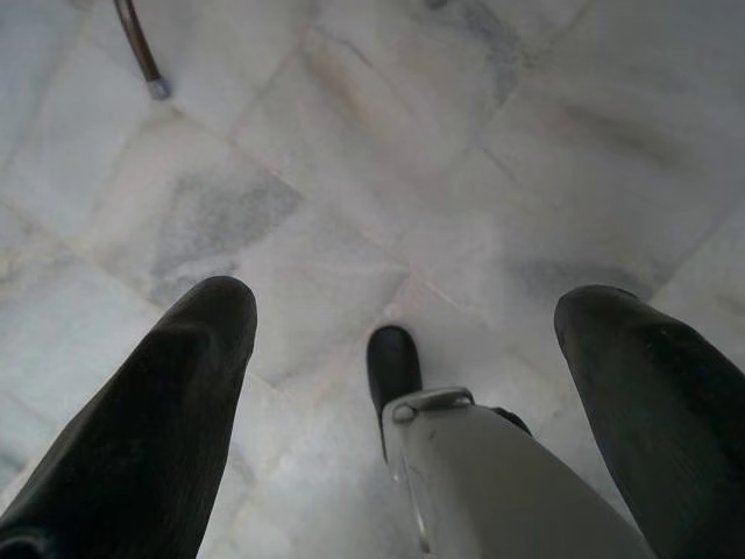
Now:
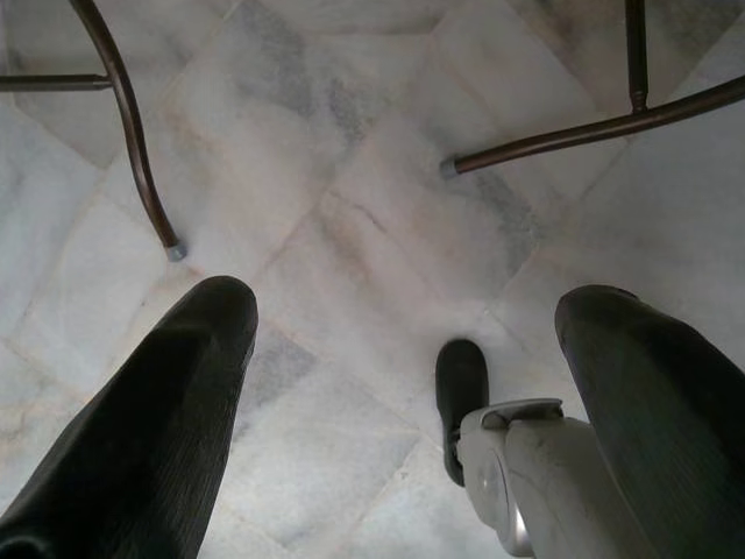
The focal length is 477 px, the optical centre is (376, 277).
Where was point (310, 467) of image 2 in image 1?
[298, 306]
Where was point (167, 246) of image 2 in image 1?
[150, 81]
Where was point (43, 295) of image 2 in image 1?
[27, 141]
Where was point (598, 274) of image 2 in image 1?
[590, 102]
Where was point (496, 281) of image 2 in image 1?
[485, 112]
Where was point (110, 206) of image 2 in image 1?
[91, 49]
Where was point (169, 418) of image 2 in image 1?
on the gripper
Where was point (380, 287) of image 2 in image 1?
[366, 121]
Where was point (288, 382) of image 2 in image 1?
[274, 221]
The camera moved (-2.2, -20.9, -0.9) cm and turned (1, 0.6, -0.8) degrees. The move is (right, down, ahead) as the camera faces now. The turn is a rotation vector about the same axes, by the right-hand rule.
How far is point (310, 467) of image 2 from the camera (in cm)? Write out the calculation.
Same point in image 1: (298, 306)
Lens distortion: small
Without the rotation = (298, 306) rotated by (-1, -0.6, 0.8) degrees = (292, 313)
Shift in y = 313 - 467 = -154 px
Pixels from centre = 313 - 277 = 36 px
Depth = (focal length * move down - pixels from centre * move ahead) / shift = (477 * (-20.9) - 36 * (-0.9)) / (-154) = (-9969.3 - (-32.4)) / (-154) = -9936.9 / (-154) = 64.5 cm
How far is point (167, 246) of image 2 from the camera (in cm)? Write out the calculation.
Same point in image 1: (150, 81)
Lens distortion: small
Without the rotation = (150, 81) rotated by (-1, -0.6, 0.8) degrees = (148, 87)
Shift in y = 87 - 246 = -159 px
Pixels from centre = 87 - 277 = -190 px
Depth = (focal length * move down - pixels from centre * move ahead) / shift = (477 * (-20.9) - (-190) * (-0.9)) / (-159) = (-9969.3 - 171) / (-159) = -10140.3 / (-159) = 63.8 cm
